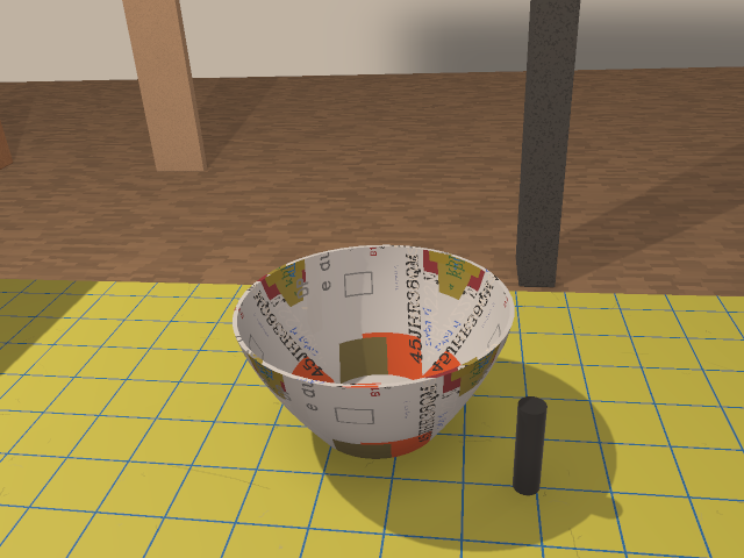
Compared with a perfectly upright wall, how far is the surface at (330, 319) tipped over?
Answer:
28°
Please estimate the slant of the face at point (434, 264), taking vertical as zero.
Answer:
14°
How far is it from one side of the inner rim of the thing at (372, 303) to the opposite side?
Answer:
19 cm
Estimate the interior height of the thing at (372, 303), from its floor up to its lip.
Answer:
9 cm
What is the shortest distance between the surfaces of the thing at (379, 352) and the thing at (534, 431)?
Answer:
3 cm
